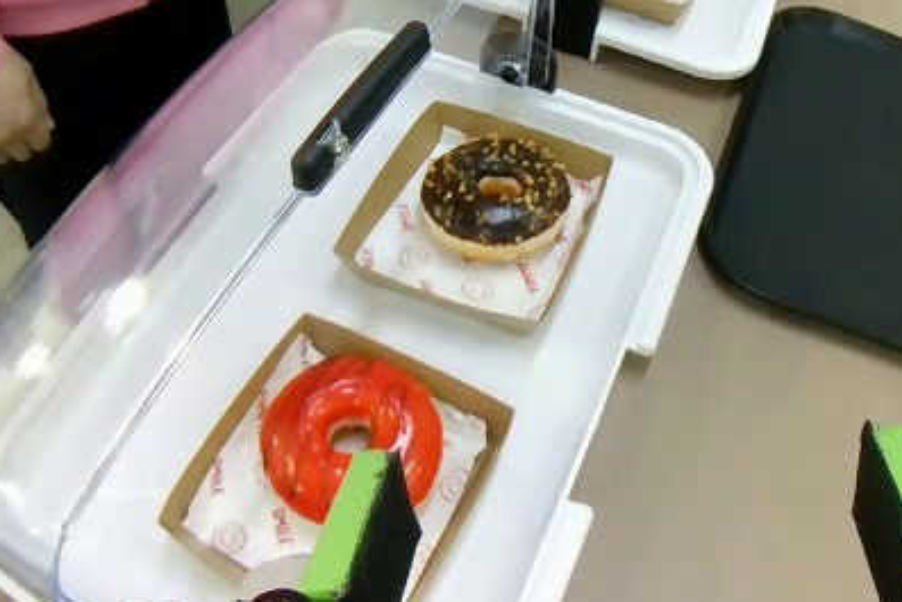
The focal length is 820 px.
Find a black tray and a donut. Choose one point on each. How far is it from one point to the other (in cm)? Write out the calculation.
Black tray: at (875, 203), depth ≈ 59.2 cm
Donut: at (496, 191), depth ≈ 51.3 cm
Gap in the image plane ≈ 27.6 cm
Depth gap = 59.2 − 51.3 = 7.9 cm
Distance = √(gap in the image plane² + depth gap²) = √(27.6² + 7.9²) = 28.7 cm
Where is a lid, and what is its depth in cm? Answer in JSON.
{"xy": [53, 355], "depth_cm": 25.0}
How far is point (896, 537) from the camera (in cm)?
10.6
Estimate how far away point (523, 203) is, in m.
0.508
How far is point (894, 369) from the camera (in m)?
0.497
